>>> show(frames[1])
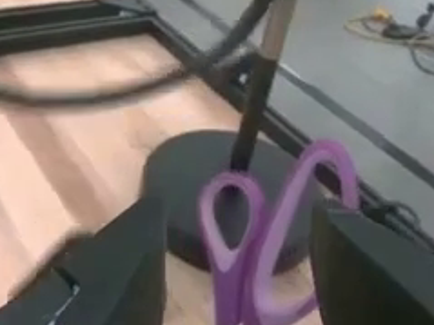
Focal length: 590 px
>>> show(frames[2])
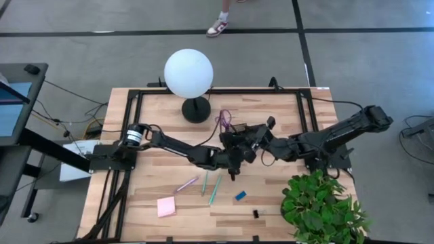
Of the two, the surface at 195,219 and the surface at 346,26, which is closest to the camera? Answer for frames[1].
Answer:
The nearer one is the surface at 195,219.
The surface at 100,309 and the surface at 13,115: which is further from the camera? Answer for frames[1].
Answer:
The surface at 13,115 sits farther back.
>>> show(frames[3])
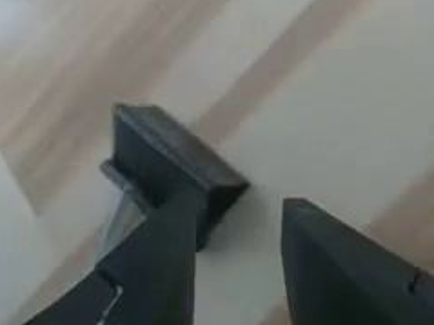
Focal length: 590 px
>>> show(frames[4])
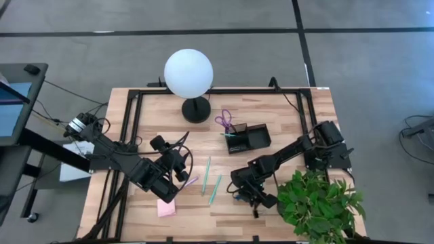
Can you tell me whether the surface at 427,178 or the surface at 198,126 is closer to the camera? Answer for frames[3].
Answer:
The surface at 427,178, it seems.
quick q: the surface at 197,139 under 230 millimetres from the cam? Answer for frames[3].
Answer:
yes
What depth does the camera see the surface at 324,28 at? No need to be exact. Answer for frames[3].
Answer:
The depth is 129 millimetres.
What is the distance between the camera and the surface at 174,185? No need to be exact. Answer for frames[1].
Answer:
The depth is 471 millimetres.
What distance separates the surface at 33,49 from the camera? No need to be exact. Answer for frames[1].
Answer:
Approximately 644 millimetres.
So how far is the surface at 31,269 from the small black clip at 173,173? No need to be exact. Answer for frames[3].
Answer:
About 57 millimetres apart.
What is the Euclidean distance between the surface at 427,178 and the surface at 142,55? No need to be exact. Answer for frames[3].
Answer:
Looks like 76 millimetres.
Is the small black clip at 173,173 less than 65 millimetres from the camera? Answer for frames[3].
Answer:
no
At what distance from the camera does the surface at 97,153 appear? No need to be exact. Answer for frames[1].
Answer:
The depth is 525 millimetres.
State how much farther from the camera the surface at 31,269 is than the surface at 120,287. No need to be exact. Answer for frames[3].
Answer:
Approximately 88 millimetres.
